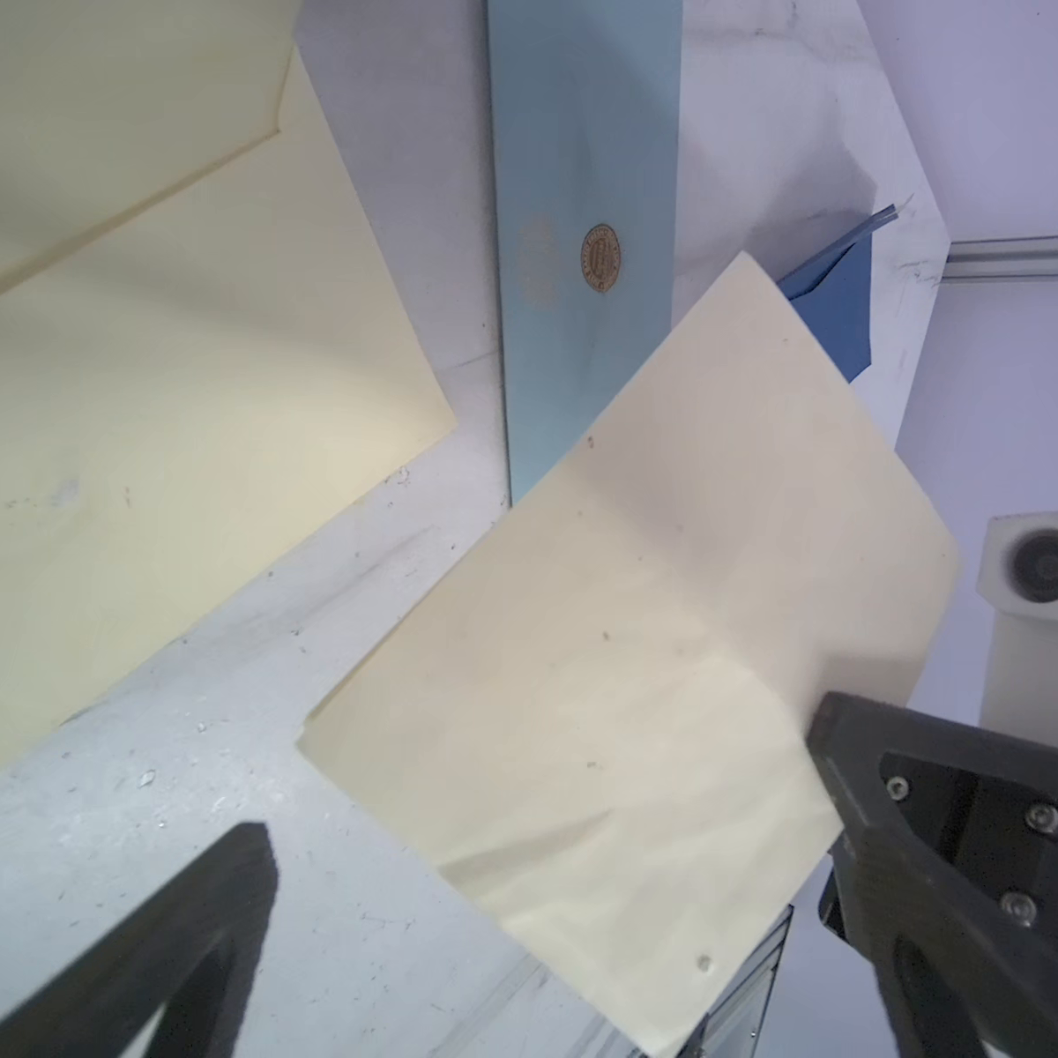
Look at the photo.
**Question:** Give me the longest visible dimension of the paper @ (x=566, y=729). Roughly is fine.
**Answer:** 14 centimeters

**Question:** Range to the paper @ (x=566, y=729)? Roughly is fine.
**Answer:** 11 centimeters

